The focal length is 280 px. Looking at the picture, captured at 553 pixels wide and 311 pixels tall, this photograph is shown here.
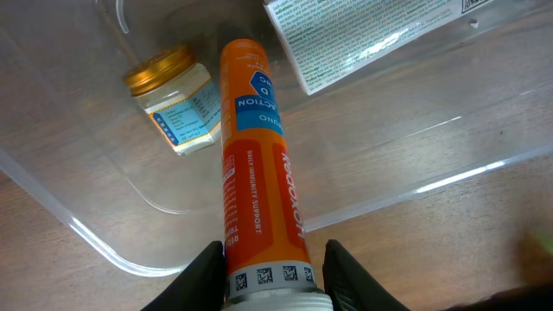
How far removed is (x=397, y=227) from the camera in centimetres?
25.8

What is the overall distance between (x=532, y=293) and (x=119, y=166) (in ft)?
1.506

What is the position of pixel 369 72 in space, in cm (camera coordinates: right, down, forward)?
(6.0, -5.5, 18.2)

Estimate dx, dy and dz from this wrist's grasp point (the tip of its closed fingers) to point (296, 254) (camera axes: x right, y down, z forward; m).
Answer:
(0.007, -0.006, -0.015)

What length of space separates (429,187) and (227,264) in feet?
0.687

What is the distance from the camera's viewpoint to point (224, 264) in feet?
0.291

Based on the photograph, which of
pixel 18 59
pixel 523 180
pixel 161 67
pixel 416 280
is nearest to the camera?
pixel 161 67

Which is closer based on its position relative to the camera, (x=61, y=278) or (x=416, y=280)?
(x=61, y=278)

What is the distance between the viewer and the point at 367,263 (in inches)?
11.10

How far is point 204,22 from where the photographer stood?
16.1 centimetres

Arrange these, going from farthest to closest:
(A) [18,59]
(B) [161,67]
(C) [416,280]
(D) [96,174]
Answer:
(C) [416,280]
(D) [96,174]
(A) [18,59]
(B) [161,67]

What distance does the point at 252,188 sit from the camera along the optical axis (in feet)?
0.301

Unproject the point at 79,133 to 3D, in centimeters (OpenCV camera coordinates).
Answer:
(-13.6, -1.6, 19.1)

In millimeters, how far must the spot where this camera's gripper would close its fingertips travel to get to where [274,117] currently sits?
54

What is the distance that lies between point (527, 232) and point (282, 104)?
0.280 metres

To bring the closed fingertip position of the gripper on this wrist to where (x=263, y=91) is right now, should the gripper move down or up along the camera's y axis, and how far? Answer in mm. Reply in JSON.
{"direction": "up", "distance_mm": 62}

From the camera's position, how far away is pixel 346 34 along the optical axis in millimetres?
136

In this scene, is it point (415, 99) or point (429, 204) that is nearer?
point (415, 99)

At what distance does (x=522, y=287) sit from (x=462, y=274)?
86 millimetres

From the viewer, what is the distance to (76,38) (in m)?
0.161

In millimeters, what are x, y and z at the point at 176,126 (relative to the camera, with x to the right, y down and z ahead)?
(-53, -16, 146)

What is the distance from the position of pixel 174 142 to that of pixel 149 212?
107 millimetres

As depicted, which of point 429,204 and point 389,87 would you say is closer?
point 389,87

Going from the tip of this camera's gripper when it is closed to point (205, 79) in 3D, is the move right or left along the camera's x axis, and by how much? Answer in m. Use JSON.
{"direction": "left", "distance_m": 0.037}

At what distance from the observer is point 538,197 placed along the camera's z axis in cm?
25.0

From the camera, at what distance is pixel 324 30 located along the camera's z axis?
0.440ft

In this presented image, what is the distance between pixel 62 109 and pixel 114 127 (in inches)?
1.28
